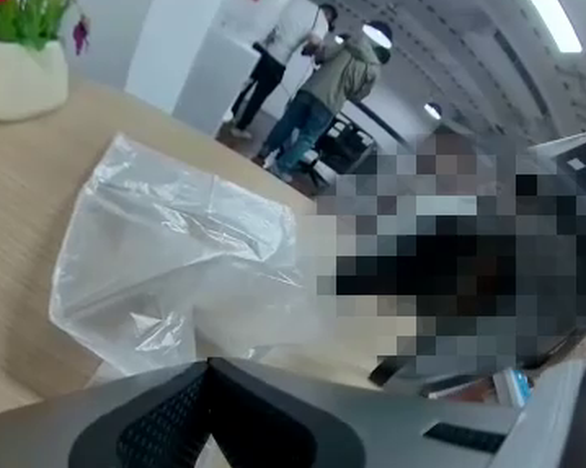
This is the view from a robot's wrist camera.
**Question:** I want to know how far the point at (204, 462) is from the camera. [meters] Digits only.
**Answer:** 0.098

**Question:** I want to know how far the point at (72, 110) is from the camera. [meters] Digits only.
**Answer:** 0.183

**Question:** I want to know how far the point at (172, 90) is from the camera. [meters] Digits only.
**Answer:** 0.905

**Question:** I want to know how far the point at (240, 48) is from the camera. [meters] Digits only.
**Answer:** 1.013

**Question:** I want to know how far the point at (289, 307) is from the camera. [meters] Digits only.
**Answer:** 0.210

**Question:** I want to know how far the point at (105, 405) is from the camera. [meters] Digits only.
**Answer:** 0.047

